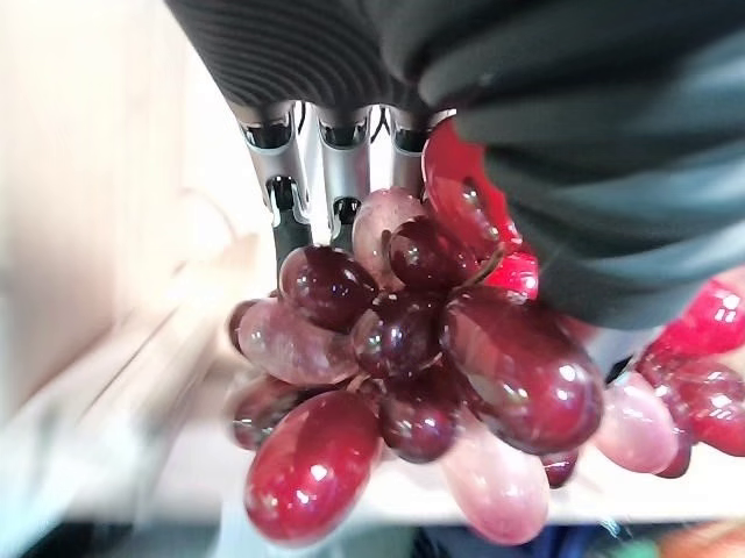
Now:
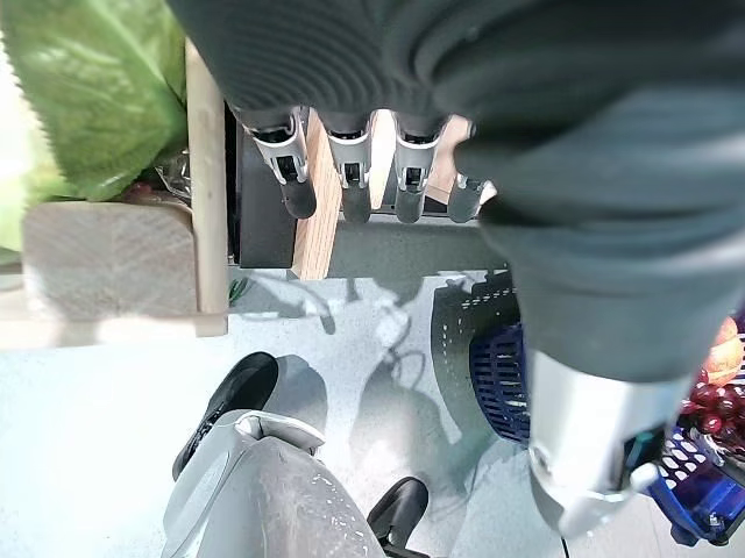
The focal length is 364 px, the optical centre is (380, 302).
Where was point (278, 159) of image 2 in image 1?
moved
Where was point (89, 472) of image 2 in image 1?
out of view
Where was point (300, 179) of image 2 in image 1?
moved
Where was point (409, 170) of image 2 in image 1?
moved
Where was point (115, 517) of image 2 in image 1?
out of view
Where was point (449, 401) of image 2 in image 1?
out of view
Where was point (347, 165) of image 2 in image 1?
moved
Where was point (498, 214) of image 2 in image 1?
on the gripper
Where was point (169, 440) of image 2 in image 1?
out of view
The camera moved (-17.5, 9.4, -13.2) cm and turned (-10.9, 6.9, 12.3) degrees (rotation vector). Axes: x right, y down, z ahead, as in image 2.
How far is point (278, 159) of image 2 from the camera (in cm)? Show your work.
In image 1: it moved, so can't triangulate
Estimated depth ≈ 13.1 cm
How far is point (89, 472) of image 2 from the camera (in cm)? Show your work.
In image 1: out of view, so can't triangulate
Estimated depth ≈ 50.8 cm
